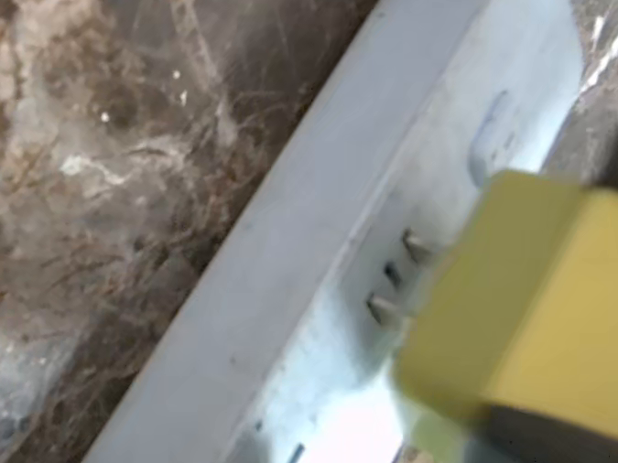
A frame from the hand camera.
Looking at the strip at (384, 146) and the spot at pixel (30, 117), the camera sits closer to the spot at pixel (30, 117).
Looking at the spot at pixel (526, 120) and the spot at pixel (258, 137), the camera sits closer to the spot at pixel (258, 137).
Looking at the spot at pixel (406, 410) and the spot at pixel (410, 53), the camera sits closer to the spot at pixel (406, 410).
The real-world distance between the strip at (384, 146) and the spot at pixel (332, 119) is approximately 14 mm.
The spot at pixel (315, 100) has a depth from the camera of 129 mm.
The real-world distance between the spot at pixel (526, 120) and the spot at pixel (406, 410) is approximately 70 mm.
The vector from the spot at pixel (258, 137) to the spot at pixel (315, 100) has a length of 15 mm.
